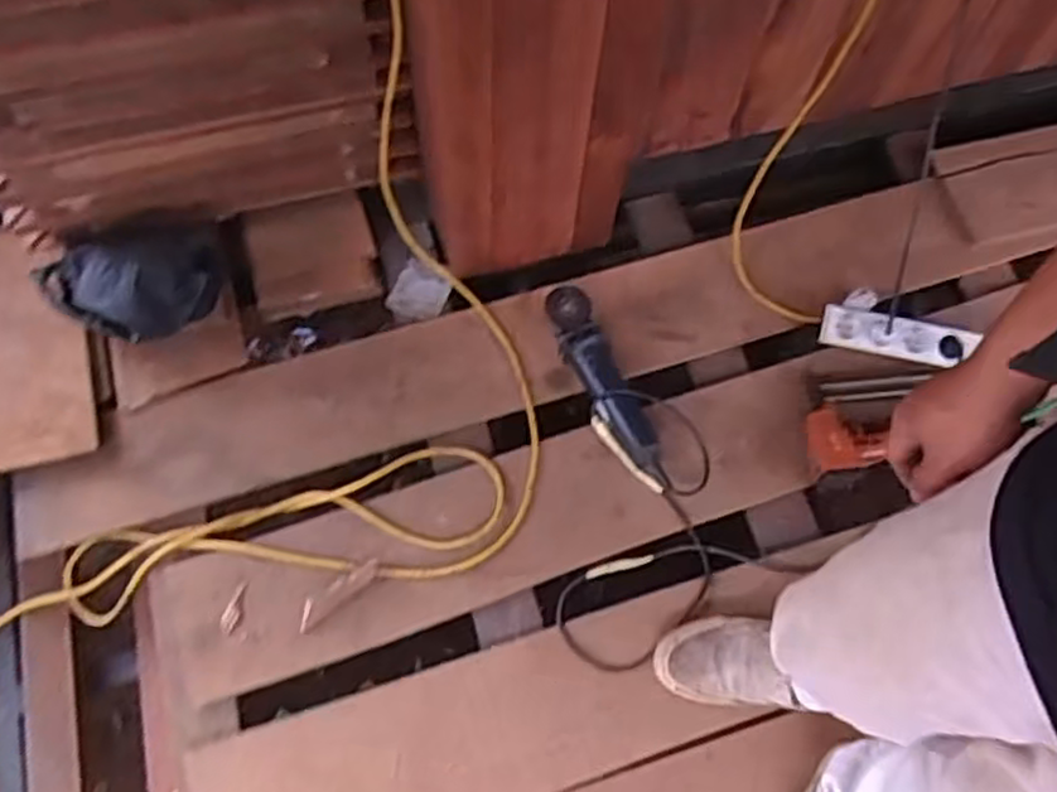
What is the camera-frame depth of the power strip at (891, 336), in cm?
135.4
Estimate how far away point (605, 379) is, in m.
1.260
